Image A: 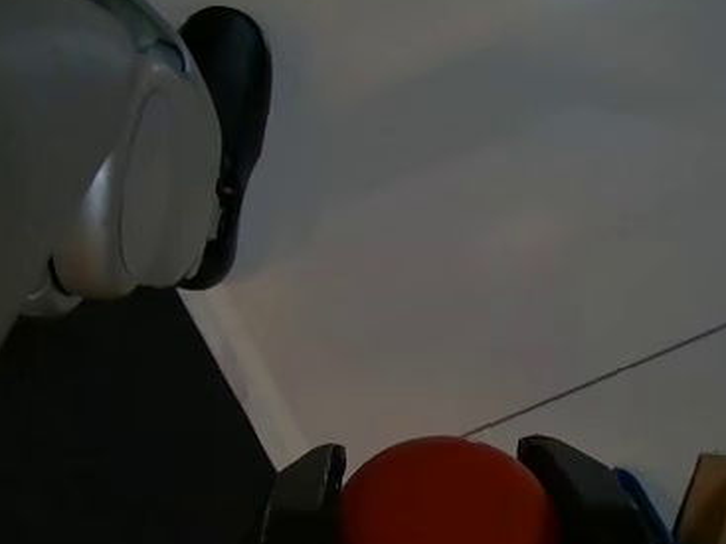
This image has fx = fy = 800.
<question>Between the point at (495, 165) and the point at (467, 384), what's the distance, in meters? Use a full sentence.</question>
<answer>A straight line from the point at (495, 165) to the point at (467, 384) would be 0.185 m long.</answer>
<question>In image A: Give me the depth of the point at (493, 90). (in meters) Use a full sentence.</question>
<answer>The camera sees the point at (493, 90) at a depth of 0.613 m.</answer>
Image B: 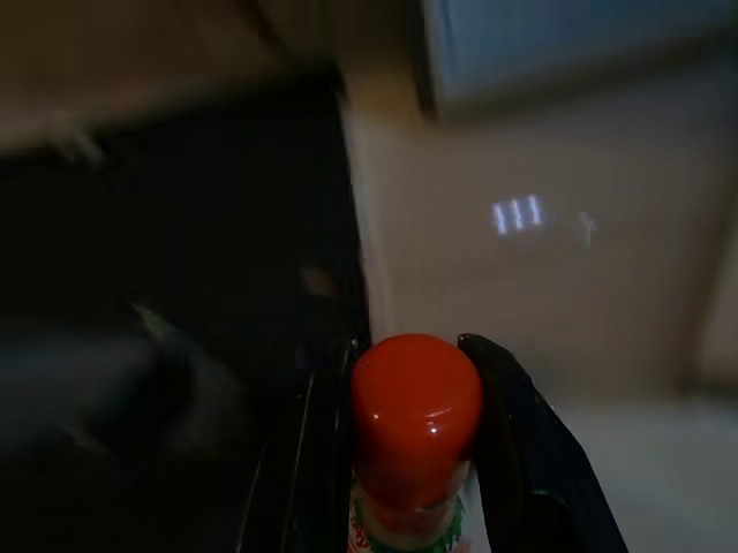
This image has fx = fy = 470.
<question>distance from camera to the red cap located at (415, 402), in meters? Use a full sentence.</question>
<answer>Looking through the camera, the red cap located at (415, 402) is about 0.077 m away.</answer>
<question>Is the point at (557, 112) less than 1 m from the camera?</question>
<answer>Yes</answer>
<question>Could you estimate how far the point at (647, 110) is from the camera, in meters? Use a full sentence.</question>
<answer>The z-distance from the camera to the point at (647, 110) is 0.818 m.</answer>
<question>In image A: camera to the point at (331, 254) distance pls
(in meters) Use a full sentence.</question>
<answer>Looking through the camera, the point at (331, 254) is about 0.641 m away.</answer>
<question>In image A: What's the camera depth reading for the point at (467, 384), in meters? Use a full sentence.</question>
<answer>The photo places the point at (467, 384) at a depth of 0.677 m.</answer>
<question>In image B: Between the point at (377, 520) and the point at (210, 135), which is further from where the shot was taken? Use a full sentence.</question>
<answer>Comparing the point at (210, 135) with the point at (377, 520), the object at greater depth is the point at (210, 135).</answer>
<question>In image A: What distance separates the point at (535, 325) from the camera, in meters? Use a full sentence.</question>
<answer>Relative to the camera, the point at (535, 325) sits at a depth of 0.666 m.</answer>
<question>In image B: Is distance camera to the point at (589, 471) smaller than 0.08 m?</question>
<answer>Yes</answer>
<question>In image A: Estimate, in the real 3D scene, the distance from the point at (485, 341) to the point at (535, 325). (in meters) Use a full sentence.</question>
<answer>The real-world distance between the point at (485, 341) and the point at (535, 325) is approximately 0.043 m.</answer>
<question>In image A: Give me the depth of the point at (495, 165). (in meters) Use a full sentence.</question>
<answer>Judging by eye, the point at (495, 165) is 0.629 m from the camera.</answer>
